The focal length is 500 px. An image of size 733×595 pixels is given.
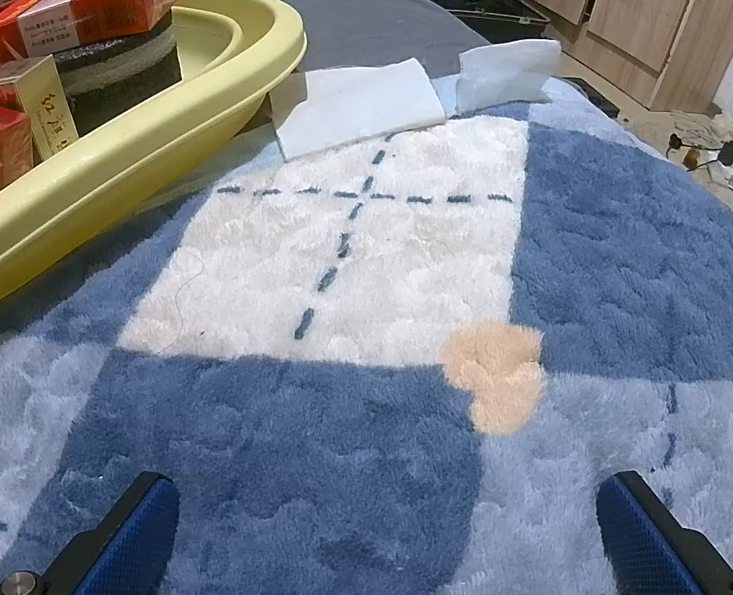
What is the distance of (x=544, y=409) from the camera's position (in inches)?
4.56

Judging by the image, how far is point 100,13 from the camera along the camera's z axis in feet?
0.511

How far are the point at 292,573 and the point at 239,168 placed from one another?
0.446 feet

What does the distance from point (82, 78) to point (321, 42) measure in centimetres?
14.1

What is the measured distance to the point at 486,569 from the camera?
9.1cm

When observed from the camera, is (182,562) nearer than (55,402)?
Yes

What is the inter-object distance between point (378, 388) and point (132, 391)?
64mm

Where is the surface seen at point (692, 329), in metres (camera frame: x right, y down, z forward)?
(0.100, 0.009, 0.131)

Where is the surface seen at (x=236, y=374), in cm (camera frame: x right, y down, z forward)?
(-3.3, 1.9, 12.3)

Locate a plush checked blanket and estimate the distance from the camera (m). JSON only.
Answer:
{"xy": [400, 232], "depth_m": 0.156}

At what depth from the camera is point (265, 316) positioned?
0.443 feet

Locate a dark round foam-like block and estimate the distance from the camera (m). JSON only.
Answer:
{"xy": [122, 56], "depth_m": 0.170}

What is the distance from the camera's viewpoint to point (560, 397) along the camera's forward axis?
118 mm

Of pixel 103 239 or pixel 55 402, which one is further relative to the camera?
pixel 103 239

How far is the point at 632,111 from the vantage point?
1312 millimetres

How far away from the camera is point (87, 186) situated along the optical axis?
0.428 feet

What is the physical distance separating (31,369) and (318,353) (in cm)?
8.7

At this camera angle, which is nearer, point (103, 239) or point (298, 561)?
point (298, 561)

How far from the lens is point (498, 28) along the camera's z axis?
144.8 cm
